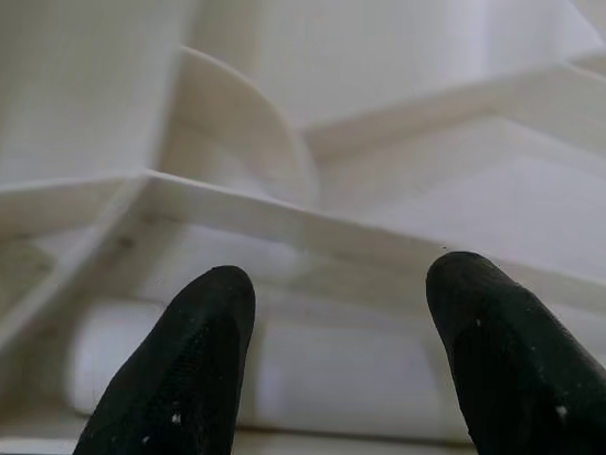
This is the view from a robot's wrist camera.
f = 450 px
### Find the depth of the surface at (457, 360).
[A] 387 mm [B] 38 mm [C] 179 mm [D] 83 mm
[D] 83 mm

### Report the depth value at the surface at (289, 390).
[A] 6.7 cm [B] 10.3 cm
[B] 10.3 cm

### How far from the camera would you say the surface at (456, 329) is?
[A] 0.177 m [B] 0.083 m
[B] 0.083 m

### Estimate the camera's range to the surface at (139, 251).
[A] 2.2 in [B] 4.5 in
[B] 4.5 in

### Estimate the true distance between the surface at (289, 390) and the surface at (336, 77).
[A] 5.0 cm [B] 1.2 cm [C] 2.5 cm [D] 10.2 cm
[D] 10.2 cm

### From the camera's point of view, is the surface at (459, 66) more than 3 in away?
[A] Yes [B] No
[A] Yes

